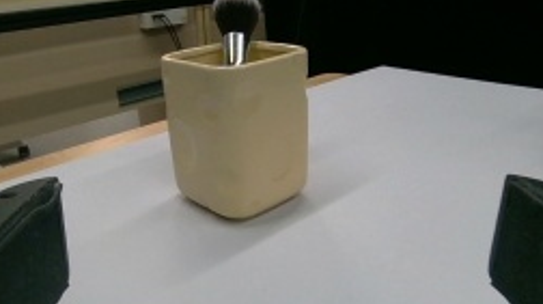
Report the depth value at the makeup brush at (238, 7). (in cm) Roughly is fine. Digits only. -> 34
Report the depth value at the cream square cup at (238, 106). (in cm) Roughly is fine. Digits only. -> 29
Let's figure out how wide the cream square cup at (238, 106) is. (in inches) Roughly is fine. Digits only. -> 4
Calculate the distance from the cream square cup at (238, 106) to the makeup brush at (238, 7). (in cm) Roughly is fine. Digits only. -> 10
